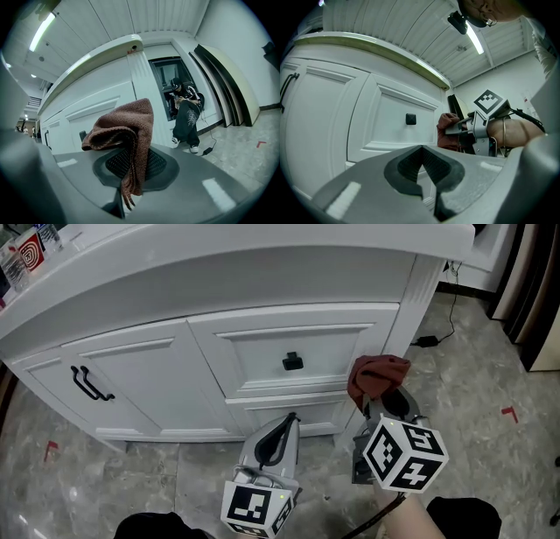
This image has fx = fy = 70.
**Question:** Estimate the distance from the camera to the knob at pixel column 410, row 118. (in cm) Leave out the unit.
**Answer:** 17.4

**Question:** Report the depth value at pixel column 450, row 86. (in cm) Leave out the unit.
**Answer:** 33.5

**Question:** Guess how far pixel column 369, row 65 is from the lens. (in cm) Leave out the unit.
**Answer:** 14.7

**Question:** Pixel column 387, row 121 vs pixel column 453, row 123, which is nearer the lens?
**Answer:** pixel column 387, row 121

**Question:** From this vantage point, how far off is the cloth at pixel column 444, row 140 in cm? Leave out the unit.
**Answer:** 19.1

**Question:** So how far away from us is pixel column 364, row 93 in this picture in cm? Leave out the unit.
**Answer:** 12.9

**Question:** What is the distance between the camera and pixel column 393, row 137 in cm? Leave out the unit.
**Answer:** 15.2

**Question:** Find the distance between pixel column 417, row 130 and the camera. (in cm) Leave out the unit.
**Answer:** 19.8

